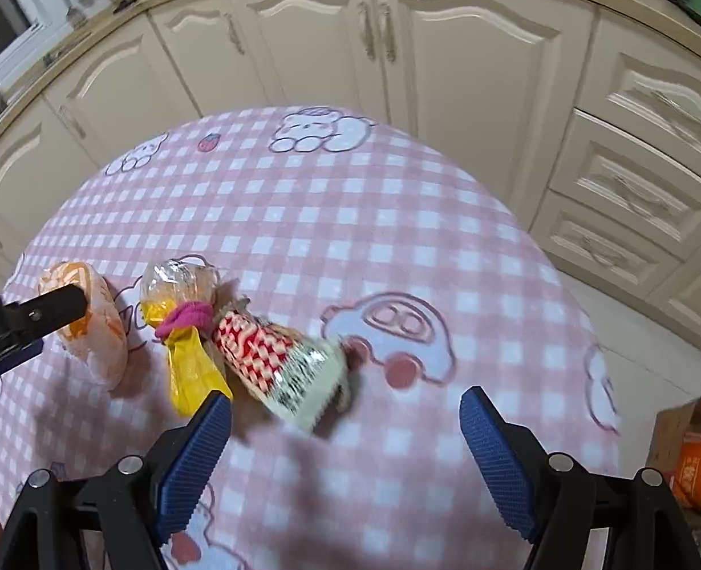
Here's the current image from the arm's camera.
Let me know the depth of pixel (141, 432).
16.6 cm

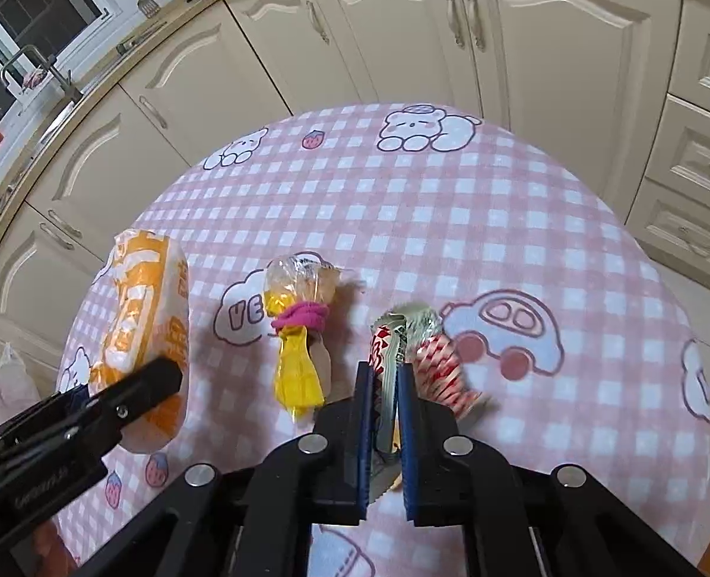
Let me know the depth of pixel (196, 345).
25.4 cm

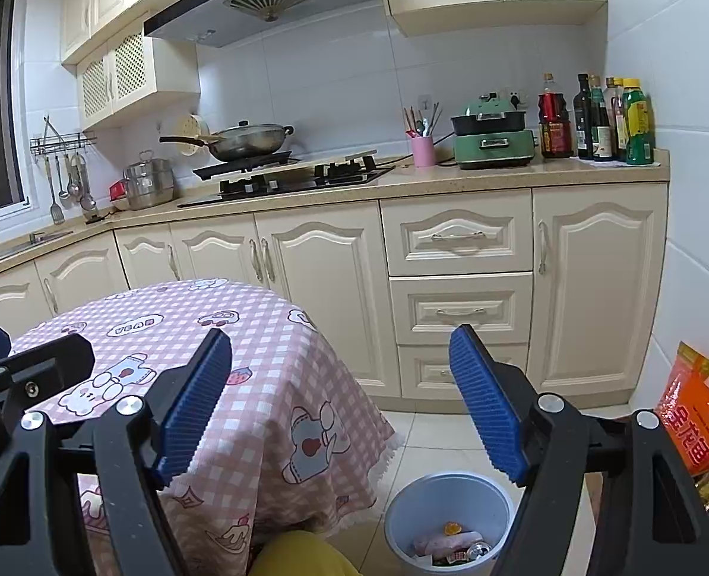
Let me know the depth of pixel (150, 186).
162.1 cm

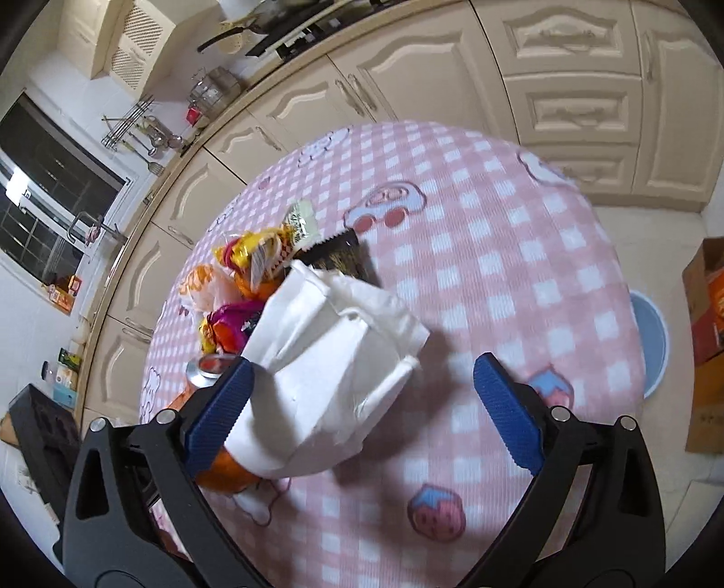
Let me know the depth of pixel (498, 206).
14.7 cm

